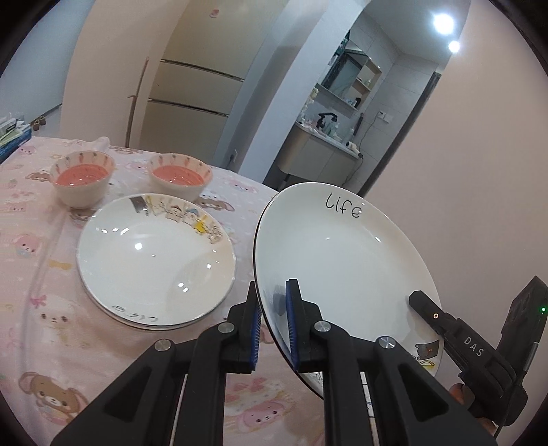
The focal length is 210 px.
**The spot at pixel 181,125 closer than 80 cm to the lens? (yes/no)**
no

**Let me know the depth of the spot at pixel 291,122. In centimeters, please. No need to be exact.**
About 136 cm from the camera.

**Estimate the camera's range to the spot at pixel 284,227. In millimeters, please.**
Maybe 161 mm.

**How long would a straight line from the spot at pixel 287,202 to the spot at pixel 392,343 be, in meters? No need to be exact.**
approx 0.13 m

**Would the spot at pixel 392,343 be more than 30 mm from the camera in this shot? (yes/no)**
yes

